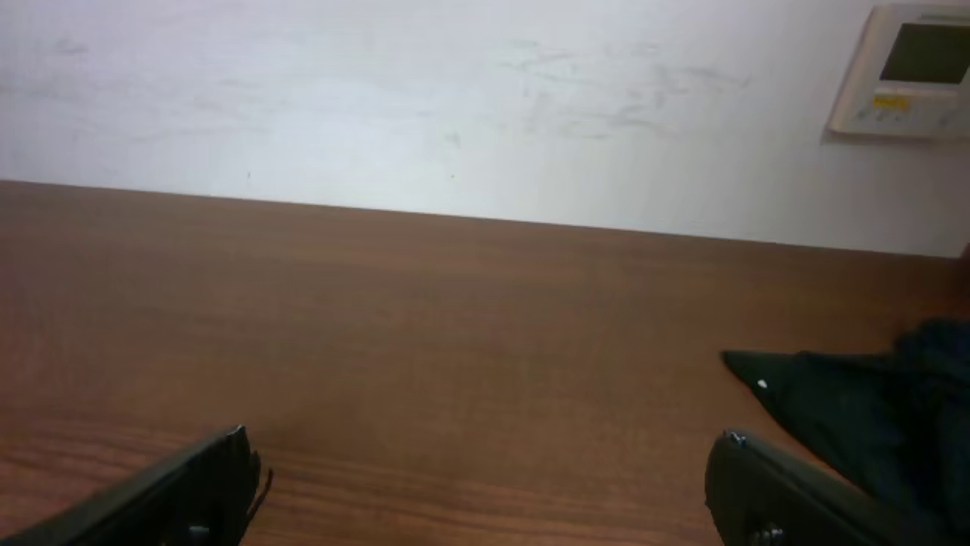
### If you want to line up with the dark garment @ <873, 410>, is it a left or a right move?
With the gripper as reference, the dark garment @ <873, 410> sits to the right.

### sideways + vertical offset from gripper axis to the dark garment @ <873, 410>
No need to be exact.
To center the dark garment @ <873, 410> on the tool axis, the gripper moves 28cm right and 16cm down.

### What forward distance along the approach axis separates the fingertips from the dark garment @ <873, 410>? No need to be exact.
The axial distance from the jaws to the dark garment @ <873, 410> is 20cm.

